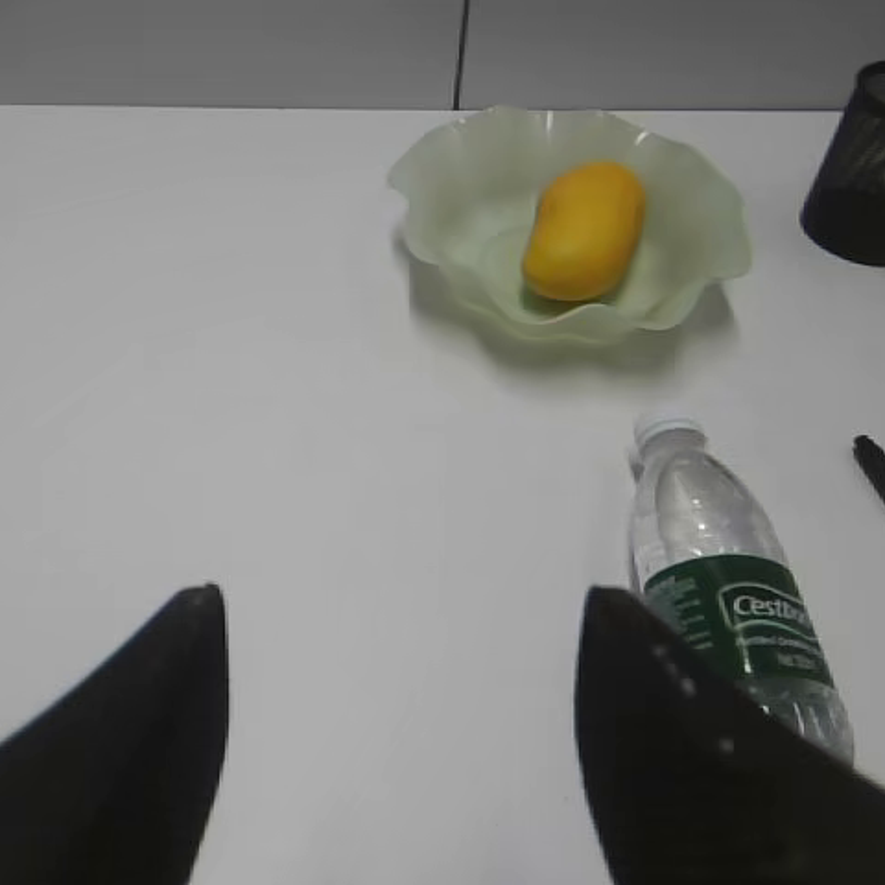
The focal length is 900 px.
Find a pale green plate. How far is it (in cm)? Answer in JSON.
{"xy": [472, 179], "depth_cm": 59.7}
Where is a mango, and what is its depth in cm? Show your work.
Location: (587, 231)
Edge pixels: (536, 217), (635, 246)
Apparent size = √((635 − 536)² + (246 − 217)²) = 103 px
Actual size ≈ 6.1 cm
Distance = focal length × actual size / apparent size = 900 × 6.1 / 103 = 53.3 cm
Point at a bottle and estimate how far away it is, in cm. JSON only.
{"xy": [714, 576], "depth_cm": 35.8}
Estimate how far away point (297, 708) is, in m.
0.37
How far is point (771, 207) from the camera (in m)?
0.64
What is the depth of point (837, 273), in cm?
58.5
